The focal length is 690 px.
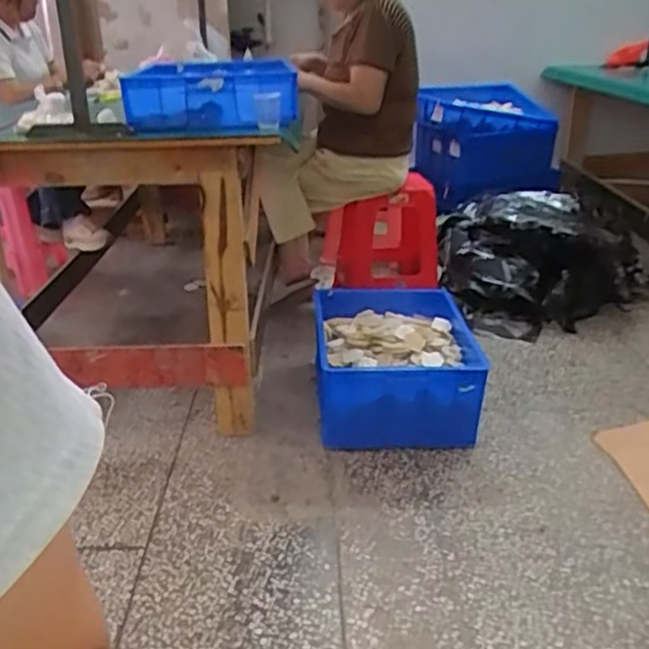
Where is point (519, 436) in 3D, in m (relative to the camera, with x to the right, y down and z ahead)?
(0.493, 0.283, 1.744)

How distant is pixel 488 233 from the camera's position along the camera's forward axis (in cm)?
244.5

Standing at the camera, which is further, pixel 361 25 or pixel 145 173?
pixel 361 25

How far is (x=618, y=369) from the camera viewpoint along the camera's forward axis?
2.092m

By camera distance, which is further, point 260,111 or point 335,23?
point 335,23

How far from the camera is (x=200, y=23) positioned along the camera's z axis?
2.511 metres

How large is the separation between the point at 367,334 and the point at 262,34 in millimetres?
1514

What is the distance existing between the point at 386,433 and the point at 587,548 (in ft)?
1.604

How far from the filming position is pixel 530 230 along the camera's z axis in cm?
238.5

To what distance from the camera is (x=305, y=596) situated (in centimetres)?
124.9

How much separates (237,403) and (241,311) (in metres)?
0.229

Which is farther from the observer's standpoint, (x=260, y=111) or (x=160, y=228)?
(x=160, y=228)

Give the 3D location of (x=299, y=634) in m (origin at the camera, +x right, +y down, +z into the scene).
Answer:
(-0.042, 0.532, 1.181)

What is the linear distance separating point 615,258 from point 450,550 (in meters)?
1.498

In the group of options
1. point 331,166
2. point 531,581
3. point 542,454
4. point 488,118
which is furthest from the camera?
point 488,118

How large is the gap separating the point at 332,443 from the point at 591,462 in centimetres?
60.6

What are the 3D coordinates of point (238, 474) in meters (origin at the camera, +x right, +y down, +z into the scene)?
(-0.196, 0.342, 1.574)

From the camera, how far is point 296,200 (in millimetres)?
2215

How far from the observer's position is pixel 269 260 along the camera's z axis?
7.404ft

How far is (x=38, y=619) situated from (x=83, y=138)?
1285 millimetres

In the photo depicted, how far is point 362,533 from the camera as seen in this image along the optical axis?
4.584 feet

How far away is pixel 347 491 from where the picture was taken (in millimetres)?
1515

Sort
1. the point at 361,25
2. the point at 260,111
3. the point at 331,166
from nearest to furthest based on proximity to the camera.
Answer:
1. the point at 260,111
2. the point at 361,25
3. the point at 331,166
